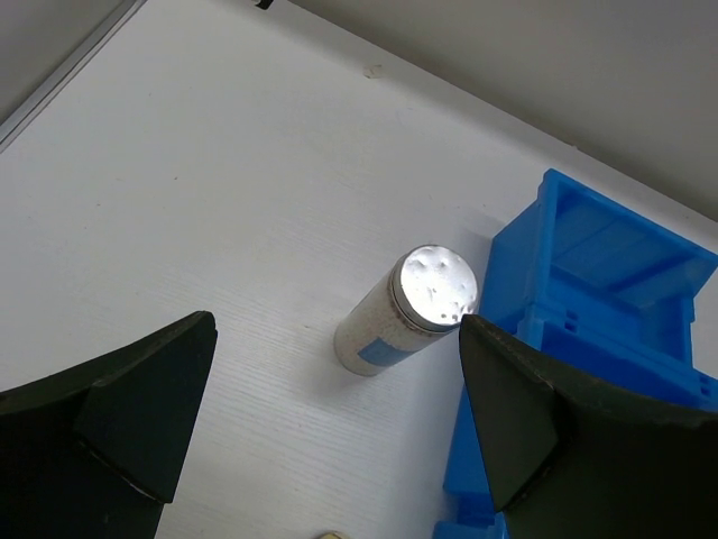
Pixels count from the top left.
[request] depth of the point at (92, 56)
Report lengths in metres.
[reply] 0.450
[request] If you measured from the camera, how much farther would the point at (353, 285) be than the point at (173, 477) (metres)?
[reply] 0.311
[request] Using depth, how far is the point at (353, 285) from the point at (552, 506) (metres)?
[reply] 0.352
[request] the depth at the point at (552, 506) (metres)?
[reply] 0.081
